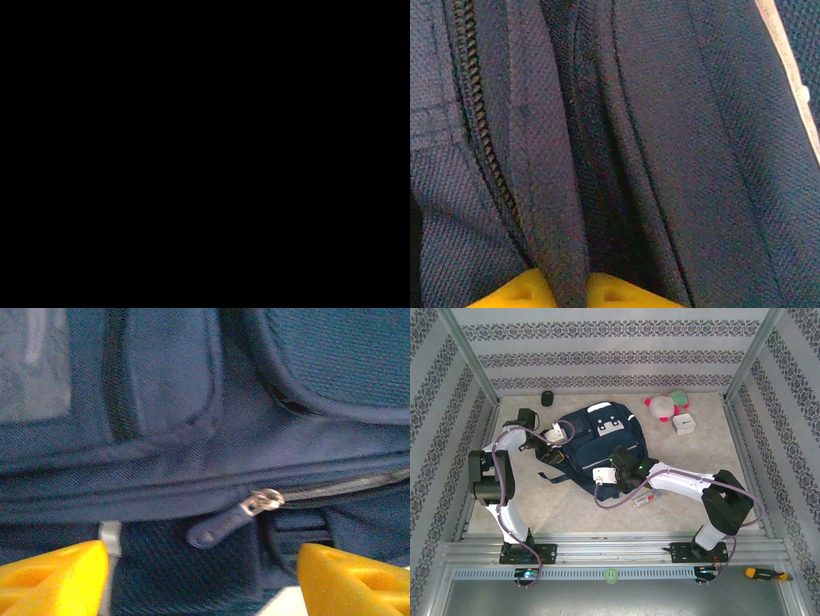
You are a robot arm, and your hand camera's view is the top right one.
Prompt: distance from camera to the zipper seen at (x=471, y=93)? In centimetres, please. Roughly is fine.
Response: It's roughly 8 cm from the lens.

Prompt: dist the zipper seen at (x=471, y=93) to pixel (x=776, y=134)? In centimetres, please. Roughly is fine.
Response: 8 cm

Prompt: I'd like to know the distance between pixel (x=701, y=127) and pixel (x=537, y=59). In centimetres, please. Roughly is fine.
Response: 5 cm

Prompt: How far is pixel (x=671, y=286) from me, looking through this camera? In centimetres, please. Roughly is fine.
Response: Around 11 cm.

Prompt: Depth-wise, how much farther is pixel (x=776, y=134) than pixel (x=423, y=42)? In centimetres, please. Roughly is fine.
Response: I'd say 3 cm.

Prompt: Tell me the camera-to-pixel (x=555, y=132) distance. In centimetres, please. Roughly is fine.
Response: That's 8 cm.

